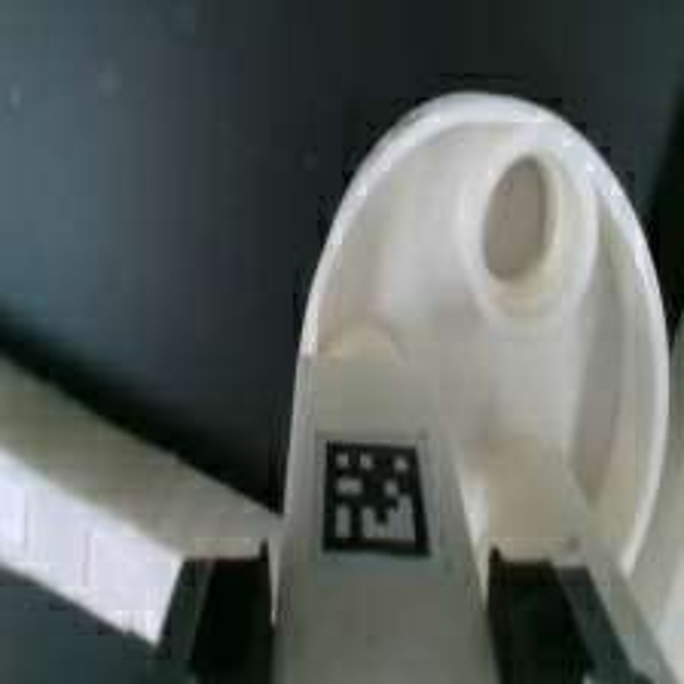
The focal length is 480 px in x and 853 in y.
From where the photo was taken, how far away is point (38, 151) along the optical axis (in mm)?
165

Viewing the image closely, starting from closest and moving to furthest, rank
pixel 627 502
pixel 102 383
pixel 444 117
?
pixel 444 117
pixel 627 502
pixel 102 383

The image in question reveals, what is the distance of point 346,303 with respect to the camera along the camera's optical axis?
0.156 metres

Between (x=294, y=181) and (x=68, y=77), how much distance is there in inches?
3.04

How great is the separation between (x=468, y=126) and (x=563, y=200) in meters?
0.032

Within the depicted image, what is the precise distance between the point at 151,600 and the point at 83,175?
0.274 ft

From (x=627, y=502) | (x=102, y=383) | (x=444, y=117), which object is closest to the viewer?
(x=444, y=117)

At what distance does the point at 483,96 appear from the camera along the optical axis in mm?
139

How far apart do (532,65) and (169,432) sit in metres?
0.142

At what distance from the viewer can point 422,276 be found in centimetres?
15.3

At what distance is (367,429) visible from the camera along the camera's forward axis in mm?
93

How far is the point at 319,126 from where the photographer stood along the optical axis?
6.16 inches

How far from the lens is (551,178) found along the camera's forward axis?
0.146 meters

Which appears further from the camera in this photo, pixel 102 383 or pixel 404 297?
pixel 102 383

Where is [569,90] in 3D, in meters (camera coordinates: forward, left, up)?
(0.148, -0.068, 0.042)

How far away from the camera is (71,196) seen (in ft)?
0.547

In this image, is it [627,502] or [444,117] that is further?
[627,502]

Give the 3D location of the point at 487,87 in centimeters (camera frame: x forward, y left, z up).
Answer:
(15.0, -4.4, 4.4)

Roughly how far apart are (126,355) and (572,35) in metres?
0.160

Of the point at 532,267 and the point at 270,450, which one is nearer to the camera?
the point at 532,267

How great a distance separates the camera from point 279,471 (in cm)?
17.7

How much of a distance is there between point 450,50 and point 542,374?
65 millimetres

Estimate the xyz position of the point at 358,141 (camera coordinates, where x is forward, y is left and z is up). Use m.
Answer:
(0.156, -0.004, 0.035)
